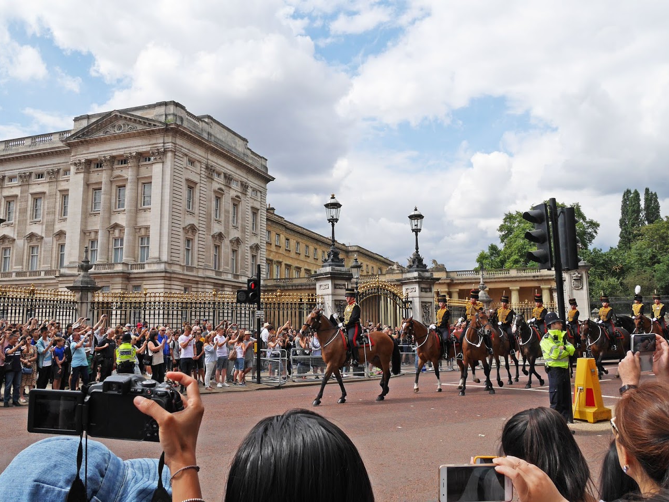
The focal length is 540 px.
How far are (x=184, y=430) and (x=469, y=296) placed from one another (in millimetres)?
53882

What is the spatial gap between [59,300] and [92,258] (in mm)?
23975

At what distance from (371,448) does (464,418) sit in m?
3.20

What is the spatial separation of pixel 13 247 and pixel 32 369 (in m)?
41.7

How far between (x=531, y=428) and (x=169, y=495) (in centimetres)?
175

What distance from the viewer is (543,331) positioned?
17127 millimetres

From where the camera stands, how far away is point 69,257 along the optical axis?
4473cm

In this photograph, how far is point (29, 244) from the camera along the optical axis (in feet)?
160

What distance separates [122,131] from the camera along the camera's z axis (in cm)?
4373

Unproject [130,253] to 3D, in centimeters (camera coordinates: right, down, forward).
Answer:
(-1644, 19, 4307)

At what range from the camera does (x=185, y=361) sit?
54.0 ft

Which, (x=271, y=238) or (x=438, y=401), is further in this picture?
(x=271, y=238)

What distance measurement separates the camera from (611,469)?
2.51m

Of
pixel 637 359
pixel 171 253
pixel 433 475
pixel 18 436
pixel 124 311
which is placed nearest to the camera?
pixel 637 359

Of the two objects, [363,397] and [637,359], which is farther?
[363,397]

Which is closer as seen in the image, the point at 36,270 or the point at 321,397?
the point at 321,397

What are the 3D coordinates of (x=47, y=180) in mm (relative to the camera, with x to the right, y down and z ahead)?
(-25939, -6355, 48340)

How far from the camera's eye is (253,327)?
105 feet

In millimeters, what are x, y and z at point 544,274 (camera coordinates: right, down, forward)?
(20860, 2369, 53386)

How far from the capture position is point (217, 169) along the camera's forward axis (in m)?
47.7

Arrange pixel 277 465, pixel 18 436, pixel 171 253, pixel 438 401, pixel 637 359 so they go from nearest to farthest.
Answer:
1. pixel 277 465
2. pixel 637 359
3. pixel 18 436
4. pixel 438 401
5. pixel 171 253

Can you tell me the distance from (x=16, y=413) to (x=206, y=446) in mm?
6192

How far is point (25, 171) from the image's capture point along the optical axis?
162ft
